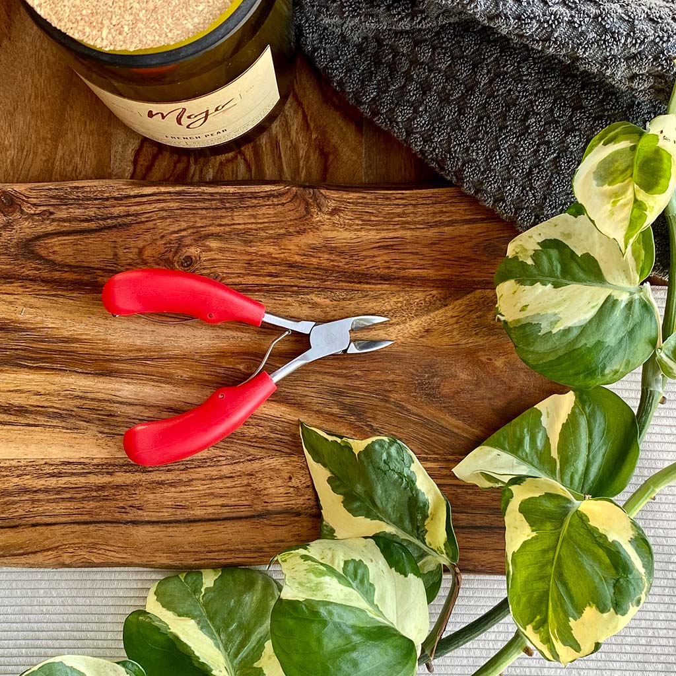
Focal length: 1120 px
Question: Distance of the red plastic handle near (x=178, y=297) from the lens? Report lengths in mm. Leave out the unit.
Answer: 490

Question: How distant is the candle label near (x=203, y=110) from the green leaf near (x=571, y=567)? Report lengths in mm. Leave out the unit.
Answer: 233

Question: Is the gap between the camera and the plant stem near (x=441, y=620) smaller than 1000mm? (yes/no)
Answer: Yes

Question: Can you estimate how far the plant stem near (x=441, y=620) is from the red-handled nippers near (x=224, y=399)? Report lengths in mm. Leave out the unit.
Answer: 134

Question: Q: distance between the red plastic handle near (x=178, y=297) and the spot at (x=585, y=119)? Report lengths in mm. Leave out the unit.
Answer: 198

